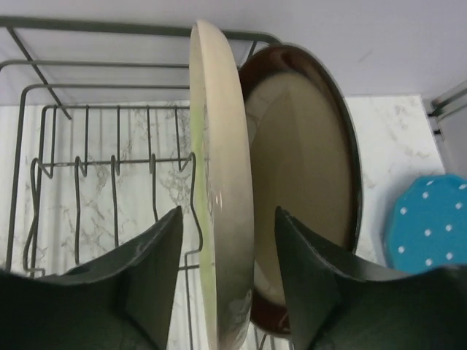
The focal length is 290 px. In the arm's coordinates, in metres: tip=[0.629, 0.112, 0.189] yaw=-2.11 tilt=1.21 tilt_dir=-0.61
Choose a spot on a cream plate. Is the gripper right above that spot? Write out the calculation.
Cream plate: pixel (222, 146)
Going straight down, the gripper lands at: (228, 215)
Error right in the picture ≈ -0.011 m
Error up in the picture ≈ 0.017 m
Picture right, in the arm's axes = (cos(yaw), sin(yaw)) = (cos(-2.11), sin(-2.11)) = (-0.513, -0.858)
Picture up, in the arm's axes = (-sin(yaw), cos(yaw)) = (0.858, -0.513)
Move = error right · picture right + error up · picture up = -0.011 · (-0.513, -0.858) + 0.017 · (0.858, -0.513) = (0.020, 0.001) m
New position = tip + move = (0.629, 0.112) + (0.020, 0.001) = (0.649, 0.113) m
Distance to move = √(0.020² + 0.001²) = 0.02002 m
Lined up (within 0.02 m)? 0.02002 ≥ 0.02, so no
